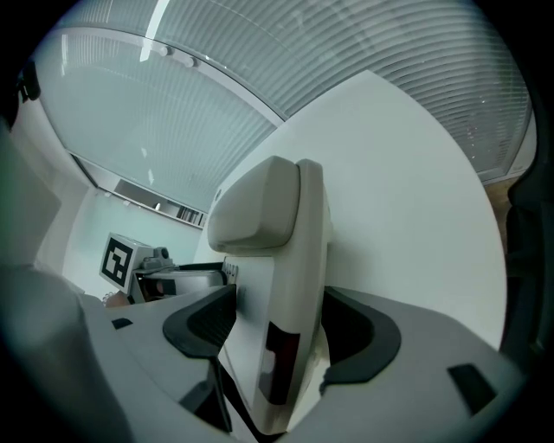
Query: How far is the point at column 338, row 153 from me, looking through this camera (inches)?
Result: The point at column 338, row 153 sits about 6.1 inches away.
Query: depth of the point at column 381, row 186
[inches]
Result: It's 4.1 inches away.
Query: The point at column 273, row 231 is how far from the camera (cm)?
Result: 6.6 centimetres or so.
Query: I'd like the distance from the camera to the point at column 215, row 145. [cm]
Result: Around 47.9 centimetres.
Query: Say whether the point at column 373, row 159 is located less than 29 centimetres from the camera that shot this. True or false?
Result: True.
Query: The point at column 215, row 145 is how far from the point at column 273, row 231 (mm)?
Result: roughly 584 millimetres
